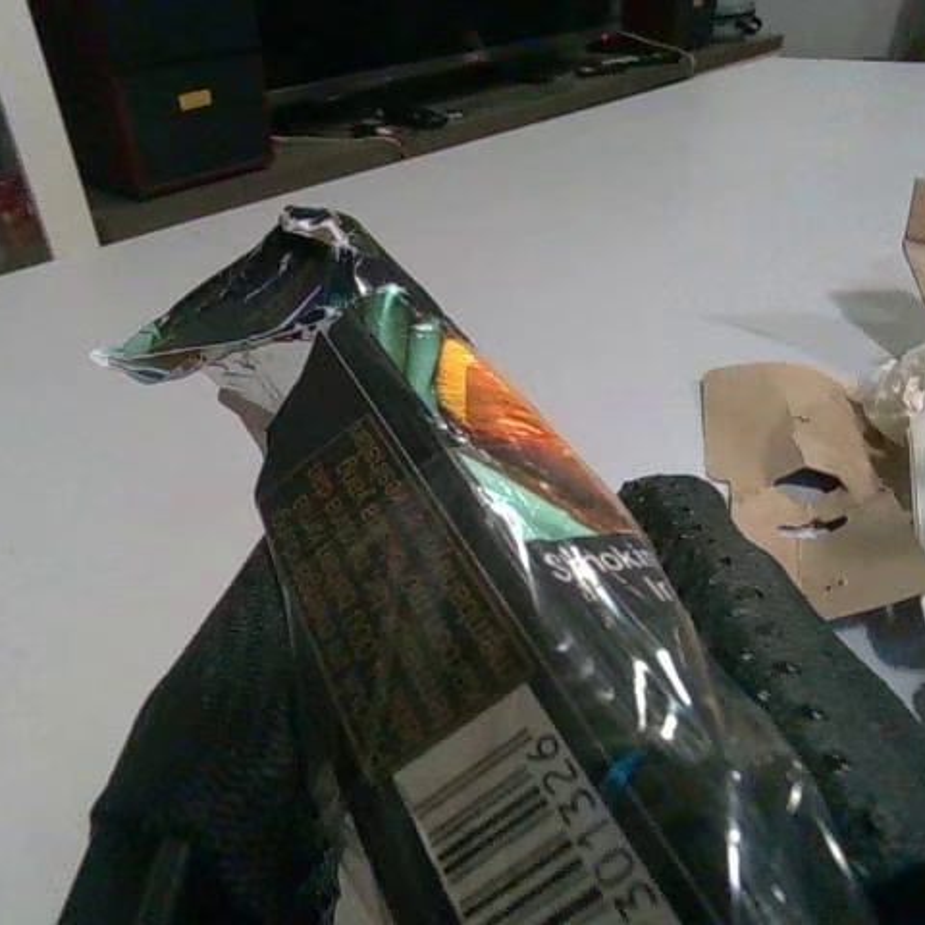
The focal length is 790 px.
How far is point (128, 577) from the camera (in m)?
0.252
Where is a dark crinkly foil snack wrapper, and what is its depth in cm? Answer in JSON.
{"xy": [525, 727], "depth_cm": 5.8}
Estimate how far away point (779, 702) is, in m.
0.061
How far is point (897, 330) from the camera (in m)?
0.370
